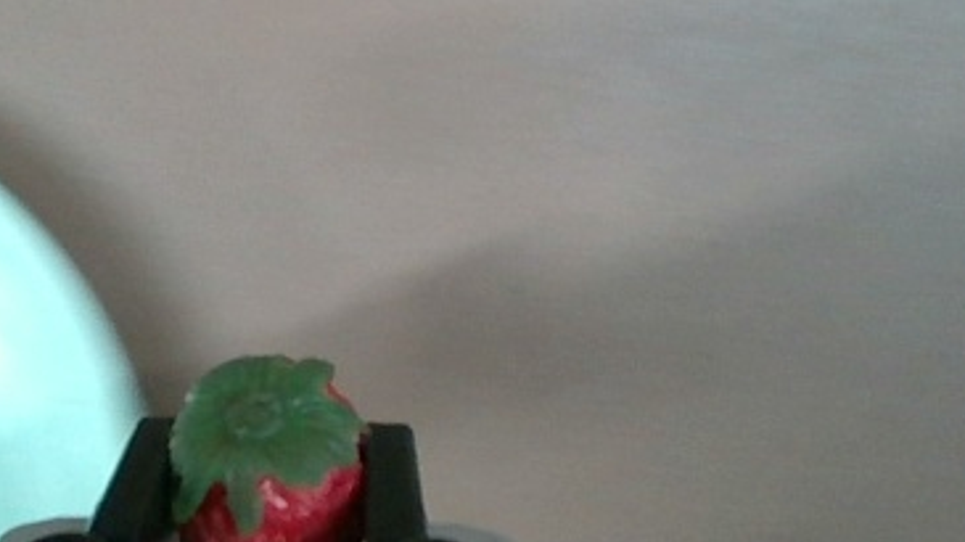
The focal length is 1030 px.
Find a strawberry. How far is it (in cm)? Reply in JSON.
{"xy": [265, 440], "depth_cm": 13.7}
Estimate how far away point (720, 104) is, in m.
0.233
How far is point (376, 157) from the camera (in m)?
0.232
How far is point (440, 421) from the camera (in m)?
0.228
